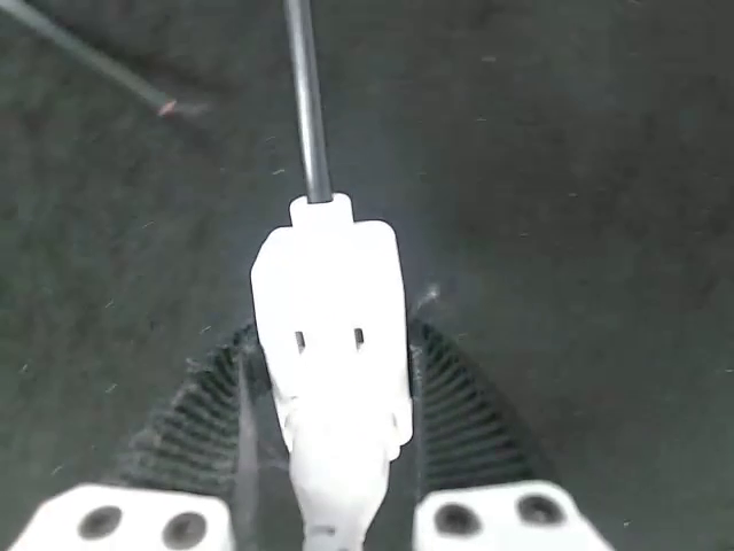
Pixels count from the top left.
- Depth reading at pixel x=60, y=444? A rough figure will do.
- That's 22 cm.
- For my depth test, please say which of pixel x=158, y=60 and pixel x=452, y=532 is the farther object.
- The farther one is pixel x=158, y=60.
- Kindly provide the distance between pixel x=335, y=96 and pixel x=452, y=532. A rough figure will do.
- Just about 15 cm.
